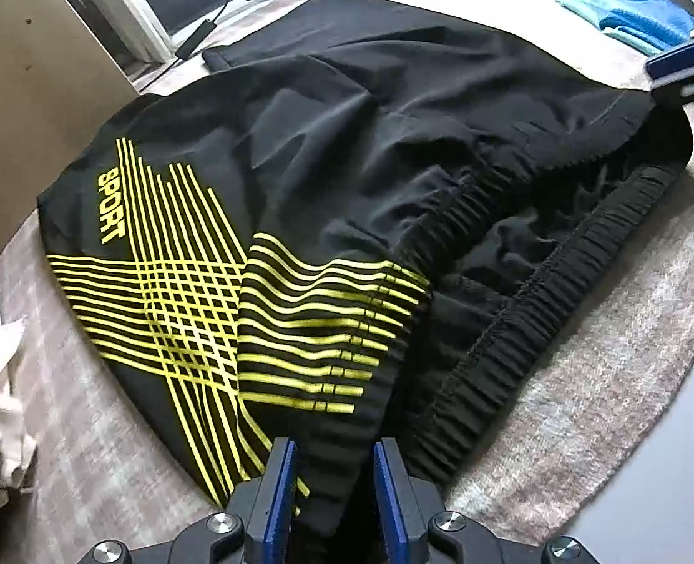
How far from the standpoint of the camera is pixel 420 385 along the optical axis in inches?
5.88

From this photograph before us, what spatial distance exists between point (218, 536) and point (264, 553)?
1.1 cm

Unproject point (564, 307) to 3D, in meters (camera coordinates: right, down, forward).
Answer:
(0.100, 0.008, 0.156)

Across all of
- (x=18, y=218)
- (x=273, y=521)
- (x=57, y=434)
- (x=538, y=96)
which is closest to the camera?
(x=273, y=521)

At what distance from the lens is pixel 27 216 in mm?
344

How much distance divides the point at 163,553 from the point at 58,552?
178 millimetres

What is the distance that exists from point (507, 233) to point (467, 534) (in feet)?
0.486

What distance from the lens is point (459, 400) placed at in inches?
5.55

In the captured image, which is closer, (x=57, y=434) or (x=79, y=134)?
(x=57, y=434)

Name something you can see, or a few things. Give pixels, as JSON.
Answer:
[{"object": "beige mat", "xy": [590, 375]}, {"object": "black shorts", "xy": [402, 131]}]

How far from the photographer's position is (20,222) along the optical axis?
13.36 inches

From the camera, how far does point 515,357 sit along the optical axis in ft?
0.485

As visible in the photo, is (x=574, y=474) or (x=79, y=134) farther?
(x=79, y=134)

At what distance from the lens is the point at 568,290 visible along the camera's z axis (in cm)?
15.8

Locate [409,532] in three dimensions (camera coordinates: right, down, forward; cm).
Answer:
(1.4, 5.3, 6.9)

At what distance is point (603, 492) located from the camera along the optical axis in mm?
110

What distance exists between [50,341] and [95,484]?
12.3 centimetres

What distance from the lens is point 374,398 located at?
0.138 m
